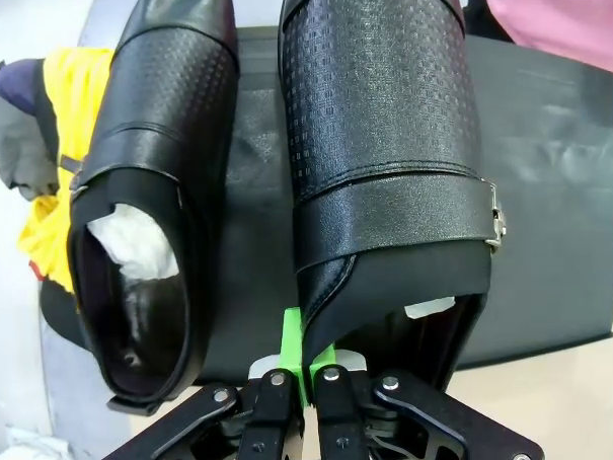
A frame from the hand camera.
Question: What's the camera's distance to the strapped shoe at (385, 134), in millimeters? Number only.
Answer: 111

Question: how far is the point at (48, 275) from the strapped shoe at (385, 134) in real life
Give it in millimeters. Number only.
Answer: 900

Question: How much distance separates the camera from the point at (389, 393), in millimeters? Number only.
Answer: 92

